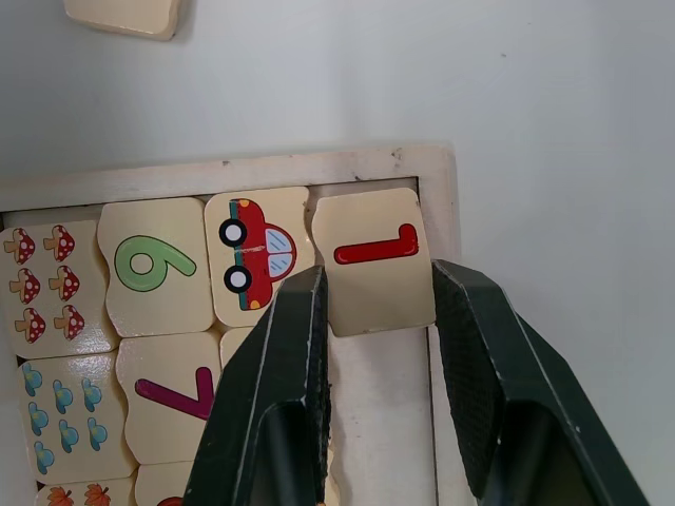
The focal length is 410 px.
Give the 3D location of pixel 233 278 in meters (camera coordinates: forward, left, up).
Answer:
(0.111, 0.028, -0.007)

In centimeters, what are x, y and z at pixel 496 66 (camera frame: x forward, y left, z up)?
(11.2, -4.4, 5.1)

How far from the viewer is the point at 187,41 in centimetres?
11.0

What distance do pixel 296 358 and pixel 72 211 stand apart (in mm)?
86

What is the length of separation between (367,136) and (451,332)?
57mm

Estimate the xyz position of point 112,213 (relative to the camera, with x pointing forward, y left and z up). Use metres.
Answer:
(0.110, 0.060, 0.010)

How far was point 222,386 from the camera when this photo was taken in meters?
0.064

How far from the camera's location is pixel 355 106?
0.112 m

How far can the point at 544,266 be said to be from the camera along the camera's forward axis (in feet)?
0.384

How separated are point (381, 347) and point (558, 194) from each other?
0.216ft

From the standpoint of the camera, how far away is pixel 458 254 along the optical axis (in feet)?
0.375

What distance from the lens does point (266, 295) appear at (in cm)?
11.1

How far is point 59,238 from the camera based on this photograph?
0.110 metres

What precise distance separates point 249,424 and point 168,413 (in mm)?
69

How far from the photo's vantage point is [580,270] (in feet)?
0.385

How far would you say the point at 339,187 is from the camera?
0.111m

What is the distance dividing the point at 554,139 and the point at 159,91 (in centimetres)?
10.9

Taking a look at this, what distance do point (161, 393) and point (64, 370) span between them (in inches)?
1.09
